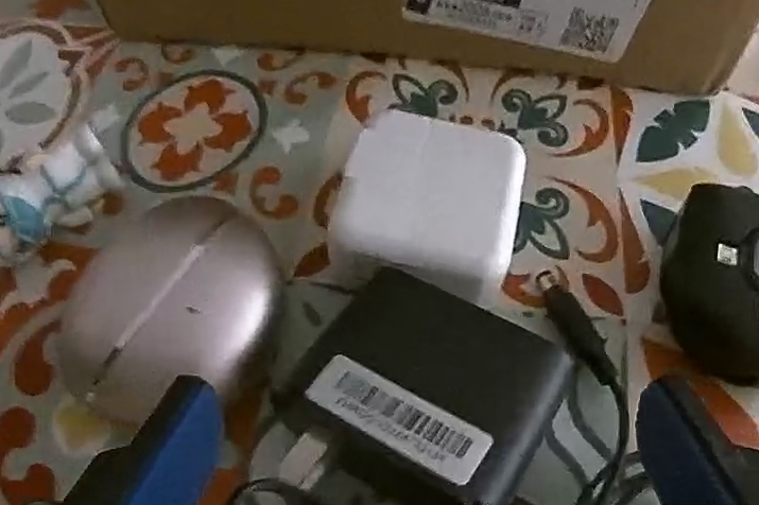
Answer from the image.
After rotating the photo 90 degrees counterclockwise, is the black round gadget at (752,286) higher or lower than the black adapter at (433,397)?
higher
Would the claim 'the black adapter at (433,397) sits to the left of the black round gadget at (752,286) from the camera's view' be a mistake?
no
